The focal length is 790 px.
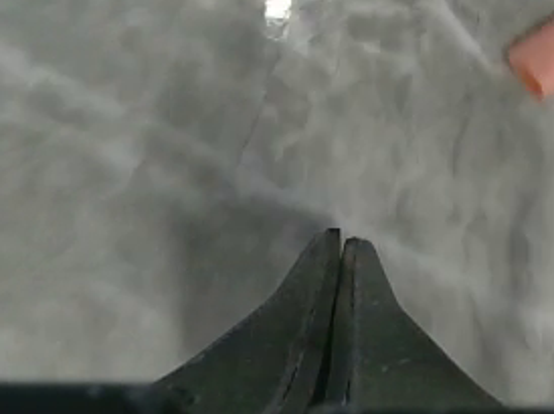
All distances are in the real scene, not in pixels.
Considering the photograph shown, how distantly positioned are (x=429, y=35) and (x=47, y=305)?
0.09 meters

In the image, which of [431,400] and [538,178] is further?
[538,178]

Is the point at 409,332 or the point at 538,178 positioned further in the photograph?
the point at 538,178

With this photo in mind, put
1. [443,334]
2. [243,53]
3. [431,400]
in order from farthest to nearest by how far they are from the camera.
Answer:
[443,334] → [243,53] → [431,400]

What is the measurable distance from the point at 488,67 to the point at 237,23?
52mm

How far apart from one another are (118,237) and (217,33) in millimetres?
45

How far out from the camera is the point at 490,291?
178mm

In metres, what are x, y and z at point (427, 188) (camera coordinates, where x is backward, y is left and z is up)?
(-0.167, -0.032, 0.004)

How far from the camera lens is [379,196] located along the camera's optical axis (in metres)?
0.17

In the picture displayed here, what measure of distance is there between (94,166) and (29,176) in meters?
0.01

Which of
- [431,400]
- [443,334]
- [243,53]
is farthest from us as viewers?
[443,334]

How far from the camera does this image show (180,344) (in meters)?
0.17

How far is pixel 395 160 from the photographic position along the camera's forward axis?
16.3 cm

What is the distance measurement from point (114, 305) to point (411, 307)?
0.208 ft

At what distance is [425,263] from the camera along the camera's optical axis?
173mm

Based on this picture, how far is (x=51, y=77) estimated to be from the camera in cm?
14.8

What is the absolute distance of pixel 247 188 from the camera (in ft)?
0.53

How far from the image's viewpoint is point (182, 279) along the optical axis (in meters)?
0.17

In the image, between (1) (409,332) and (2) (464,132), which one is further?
(2) (464,132)

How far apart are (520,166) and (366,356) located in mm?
94

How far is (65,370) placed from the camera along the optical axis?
0.17 m

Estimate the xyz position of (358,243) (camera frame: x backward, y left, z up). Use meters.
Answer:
(-0.138, -0.014, -0.006)

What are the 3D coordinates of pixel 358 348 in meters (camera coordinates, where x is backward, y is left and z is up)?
(-0.090, -0.009, -0.016)
